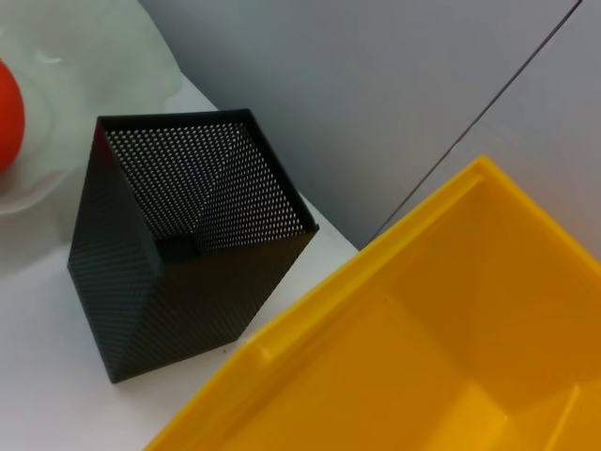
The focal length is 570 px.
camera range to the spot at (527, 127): 34cm.
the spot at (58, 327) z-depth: 28cm.
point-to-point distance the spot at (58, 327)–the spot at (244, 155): 13cm.
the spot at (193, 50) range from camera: 46cm.
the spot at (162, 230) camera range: 32cm.
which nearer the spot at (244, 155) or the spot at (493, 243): The spot at (244, 155).
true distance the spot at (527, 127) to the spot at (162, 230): 22cm.
